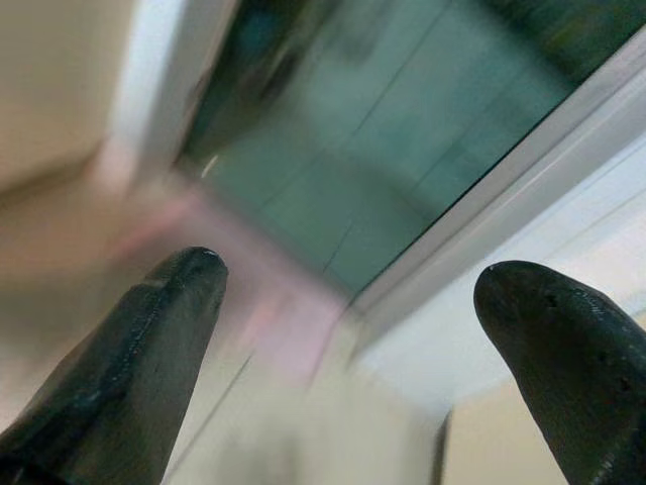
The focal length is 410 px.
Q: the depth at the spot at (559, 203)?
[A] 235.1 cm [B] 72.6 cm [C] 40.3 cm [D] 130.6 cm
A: B
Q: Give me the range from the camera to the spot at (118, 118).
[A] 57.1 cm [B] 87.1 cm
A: B
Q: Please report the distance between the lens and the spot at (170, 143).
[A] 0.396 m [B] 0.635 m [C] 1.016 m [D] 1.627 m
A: C
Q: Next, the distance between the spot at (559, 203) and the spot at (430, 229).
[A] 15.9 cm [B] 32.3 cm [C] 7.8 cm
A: B
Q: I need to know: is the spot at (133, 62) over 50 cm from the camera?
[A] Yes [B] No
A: A
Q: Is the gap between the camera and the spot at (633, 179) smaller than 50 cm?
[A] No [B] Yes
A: A
